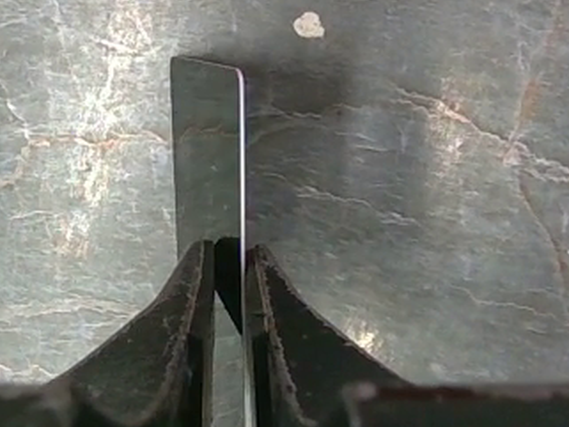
lens-to-point (x=307, y=367) distance (centimeters)	8.5
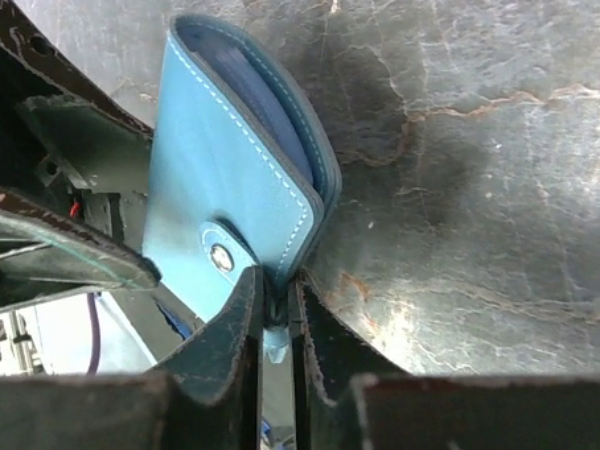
lens-to-point (x=403, y=24) distance (centimeters)	13.5
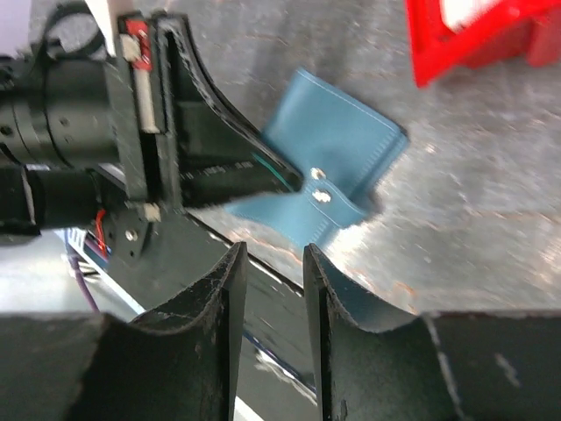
lens-to-point (x=356, y=249) distance (centimeters)	23.2
